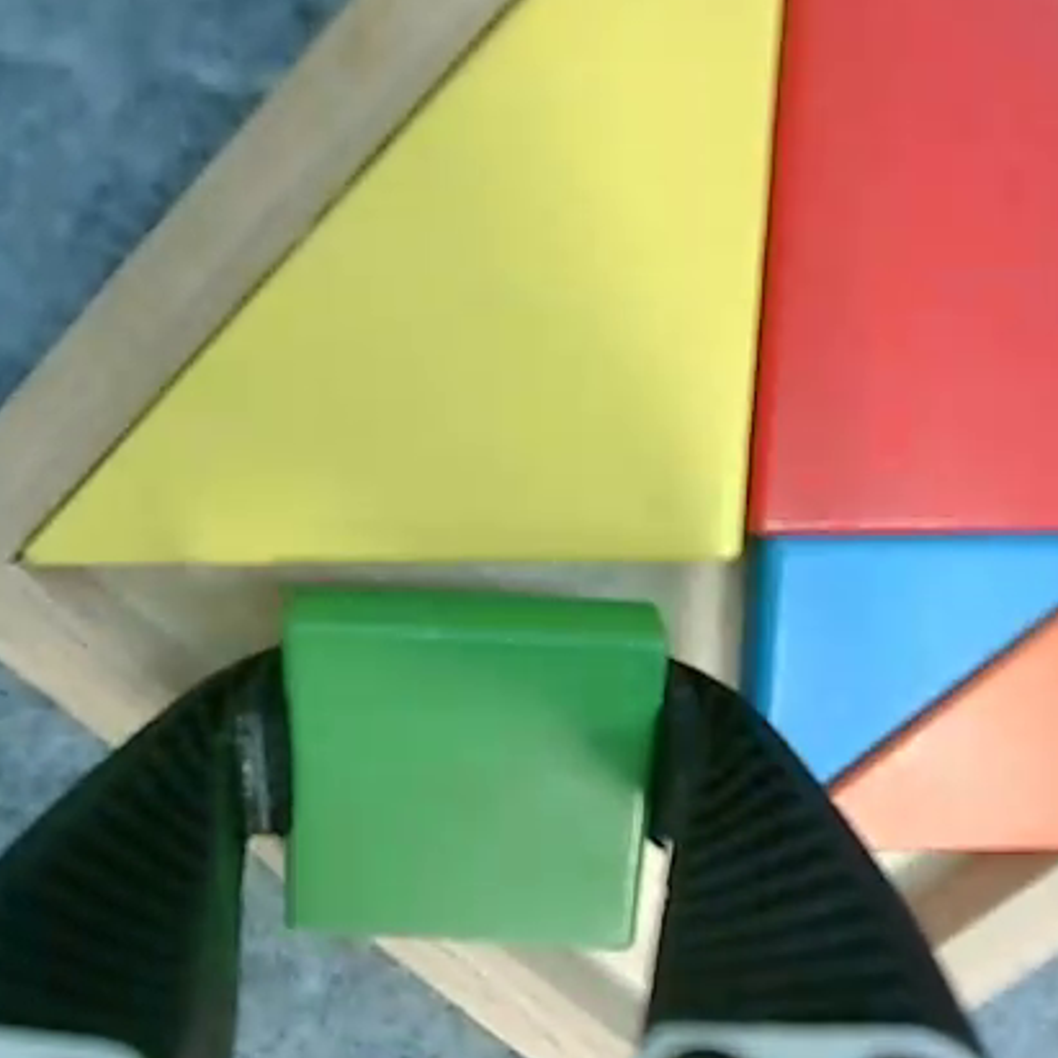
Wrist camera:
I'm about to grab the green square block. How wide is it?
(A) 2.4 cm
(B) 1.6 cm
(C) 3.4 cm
(C) 3.4 cm
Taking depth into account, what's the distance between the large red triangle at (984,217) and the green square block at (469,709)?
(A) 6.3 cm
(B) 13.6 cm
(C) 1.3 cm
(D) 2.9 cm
(A) 6.3 cm
